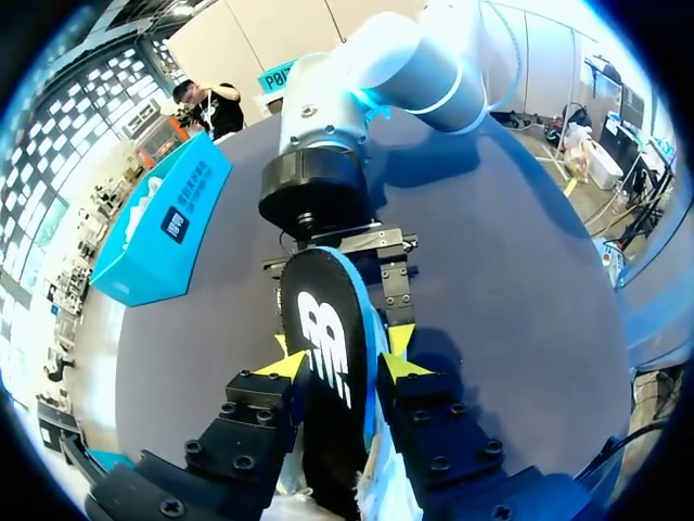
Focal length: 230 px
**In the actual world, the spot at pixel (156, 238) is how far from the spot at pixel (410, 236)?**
373 millimeters

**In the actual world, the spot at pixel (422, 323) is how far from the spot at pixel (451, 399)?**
143 millimeters

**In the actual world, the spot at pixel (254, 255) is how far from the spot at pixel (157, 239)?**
178 millimeters

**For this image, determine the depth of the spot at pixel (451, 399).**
70 millimeters

